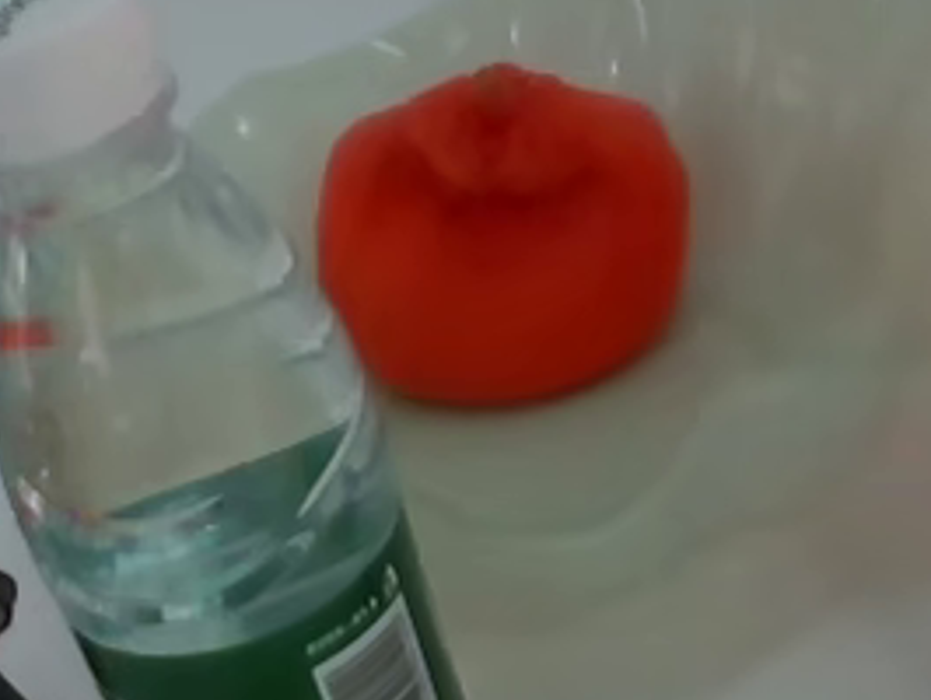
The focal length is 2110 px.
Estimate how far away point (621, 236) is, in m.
0.444
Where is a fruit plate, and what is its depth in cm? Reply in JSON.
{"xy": [852, 106], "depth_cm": 47.7}
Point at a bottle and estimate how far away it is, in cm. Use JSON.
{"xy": [208, 502], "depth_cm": 30.4}
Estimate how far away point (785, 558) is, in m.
0.409
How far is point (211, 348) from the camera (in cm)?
29.8
